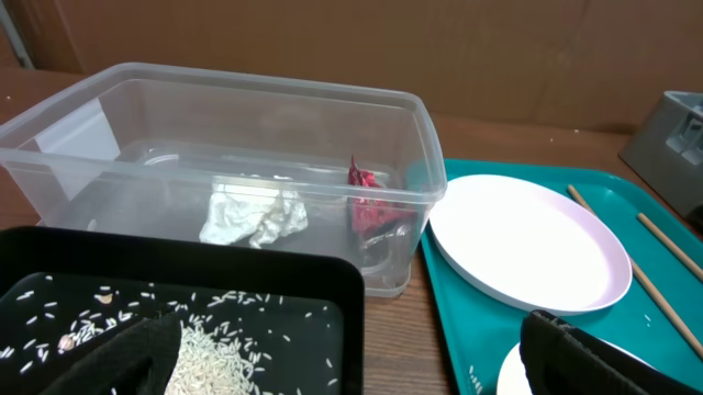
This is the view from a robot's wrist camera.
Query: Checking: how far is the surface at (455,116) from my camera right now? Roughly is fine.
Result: ~605 millimeters
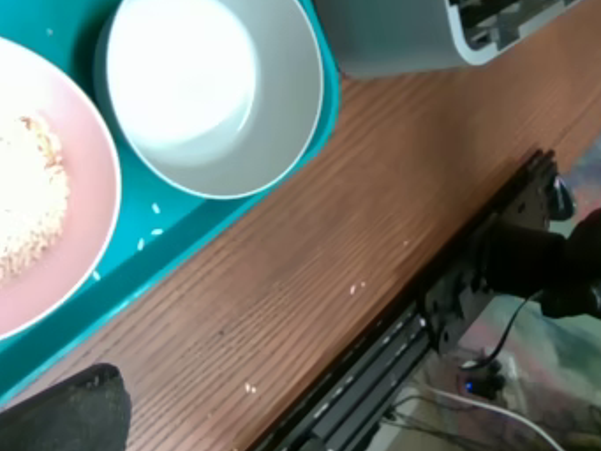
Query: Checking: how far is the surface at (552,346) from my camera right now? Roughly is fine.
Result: ~1335 millimeters
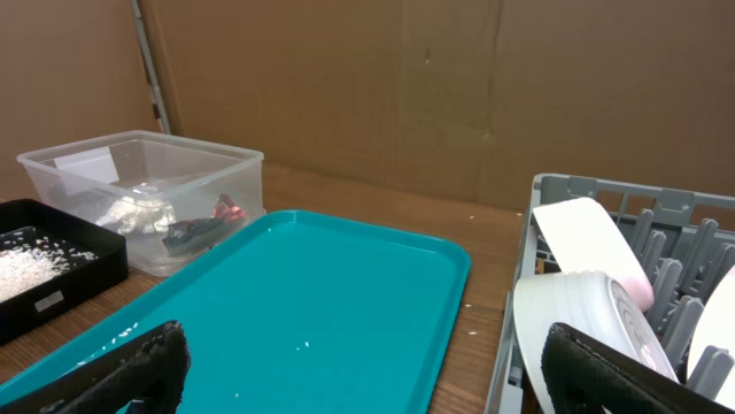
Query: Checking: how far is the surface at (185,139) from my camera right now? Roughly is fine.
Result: ~604 millimeters
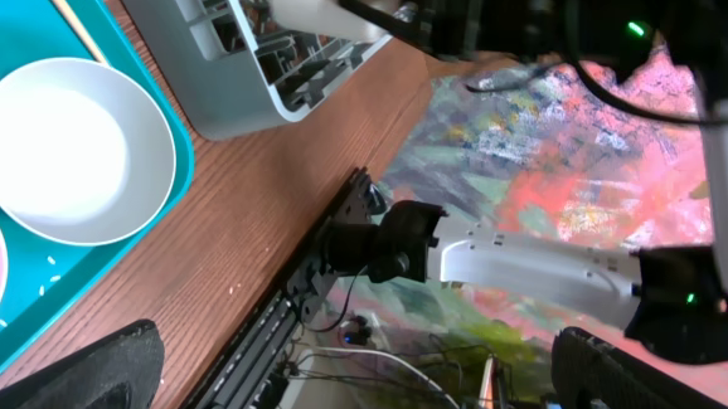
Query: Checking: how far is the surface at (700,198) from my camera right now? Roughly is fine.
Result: ~794 millimeters
